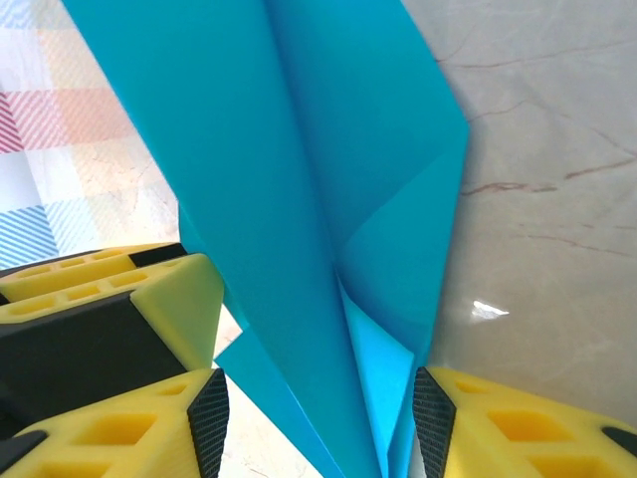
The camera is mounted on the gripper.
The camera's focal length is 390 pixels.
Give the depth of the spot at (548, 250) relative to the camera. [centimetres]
7.2 cm

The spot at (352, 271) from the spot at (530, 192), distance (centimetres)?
5.3 cm

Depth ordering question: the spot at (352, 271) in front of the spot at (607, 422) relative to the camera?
no

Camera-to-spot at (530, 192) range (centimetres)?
7.1 cm

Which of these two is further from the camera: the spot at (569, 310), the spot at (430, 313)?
the spot at (430, 313)

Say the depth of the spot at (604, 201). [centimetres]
6.3 cm

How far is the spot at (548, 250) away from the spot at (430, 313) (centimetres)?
3.2 cm

